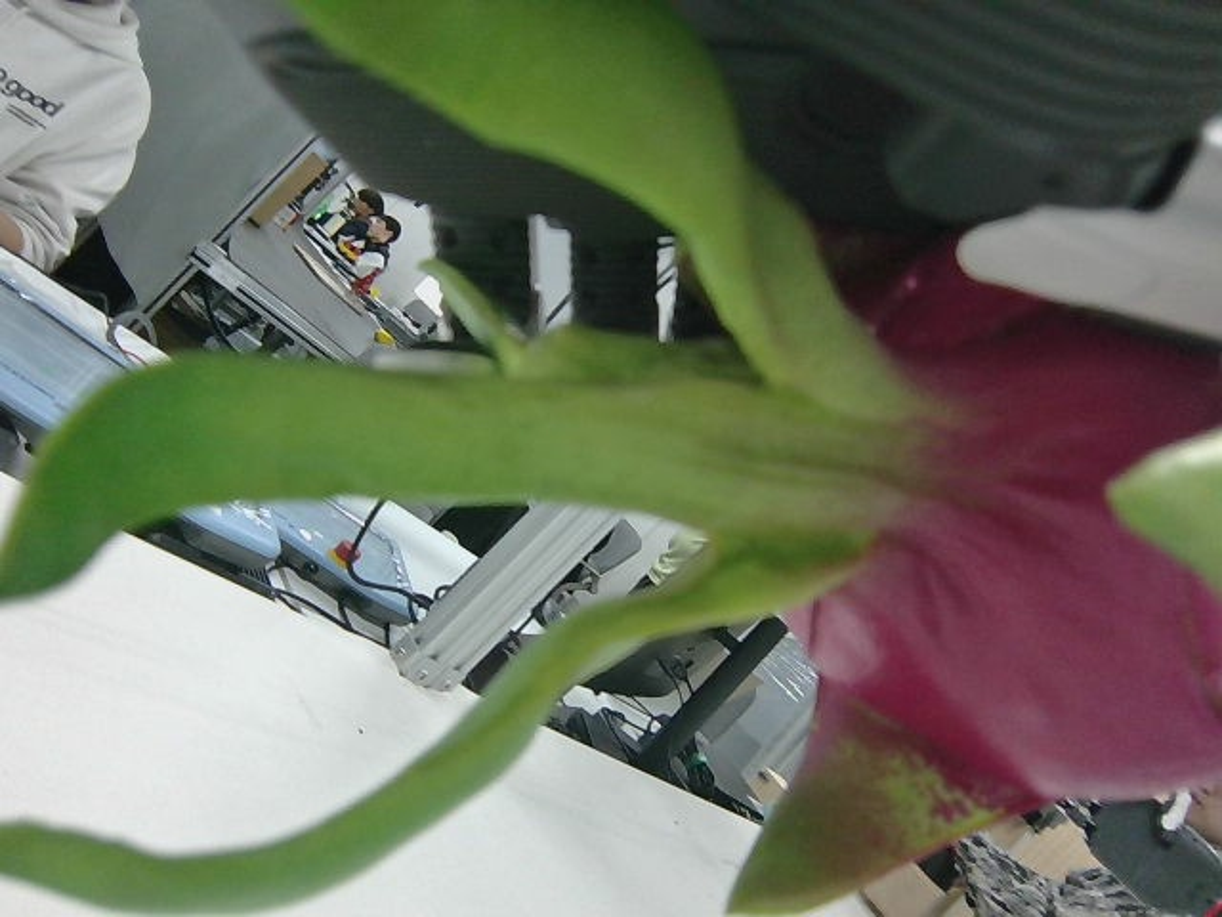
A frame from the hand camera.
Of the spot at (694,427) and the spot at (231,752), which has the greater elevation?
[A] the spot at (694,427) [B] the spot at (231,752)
A
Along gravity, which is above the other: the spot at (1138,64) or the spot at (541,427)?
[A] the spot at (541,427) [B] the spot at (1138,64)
B
